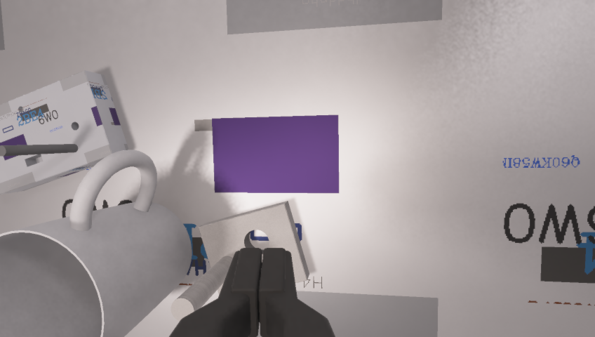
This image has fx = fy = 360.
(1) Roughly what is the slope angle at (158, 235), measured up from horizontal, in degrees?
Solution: Approx. 87 deg
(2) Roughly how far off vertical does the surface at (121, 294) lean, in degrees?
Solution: Approx. 1 deg
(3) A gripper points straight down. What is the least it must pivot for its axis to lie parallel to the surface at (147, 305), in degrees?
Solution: Approx. 2 deg
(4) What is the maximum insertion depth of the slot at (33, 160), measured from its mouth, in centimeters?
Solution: Approx. 1cm
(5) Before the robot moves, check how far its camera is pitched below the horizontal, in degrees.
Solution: Approx. 80 deg
